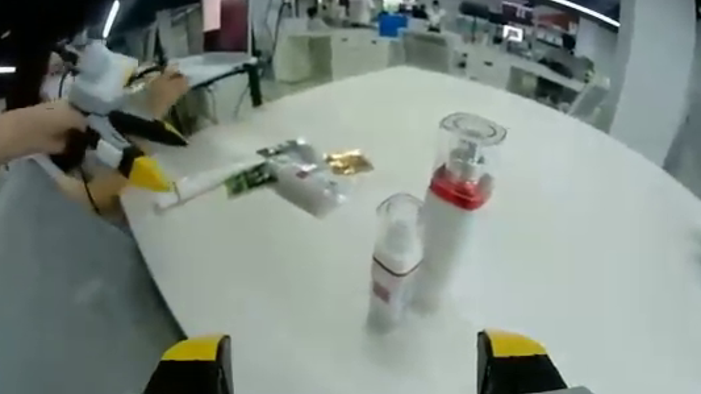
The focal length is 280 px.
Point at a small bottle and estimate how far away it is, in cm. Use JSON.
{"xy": [399, 253], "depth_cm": 17.1}
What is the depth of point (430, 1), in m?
4.042
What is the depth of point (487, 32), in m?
3.734
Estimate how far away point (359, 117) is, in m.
0.601
